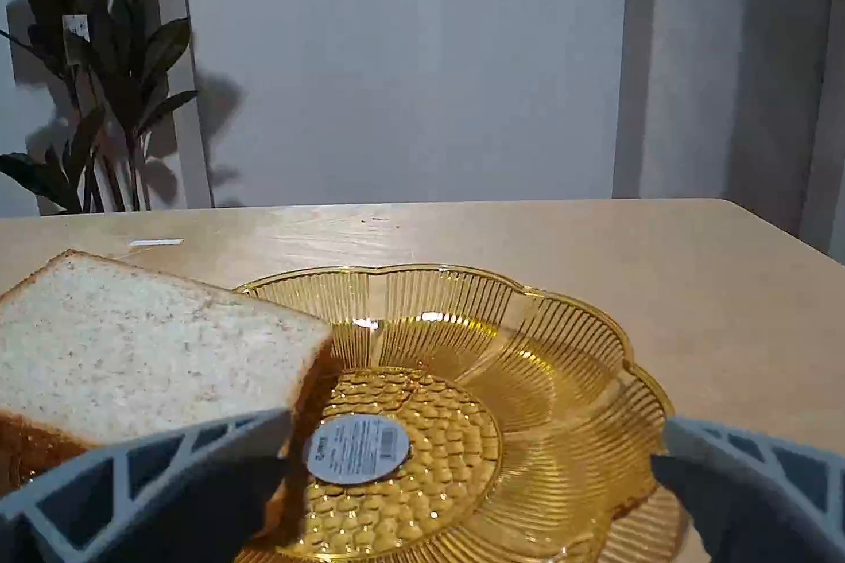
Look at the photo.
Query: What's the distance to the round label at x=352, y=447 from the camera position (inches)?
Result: 8.1 in
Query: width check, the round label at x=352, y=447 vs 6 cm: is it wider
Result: no
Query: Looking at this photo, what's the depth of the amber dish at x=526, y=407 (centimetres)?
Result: 22.6 cm
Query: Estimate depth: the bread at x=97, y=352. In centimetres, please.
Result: 18.9 cm
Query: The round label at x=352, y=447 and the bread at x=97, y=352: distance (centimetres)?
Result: 9.9 cm
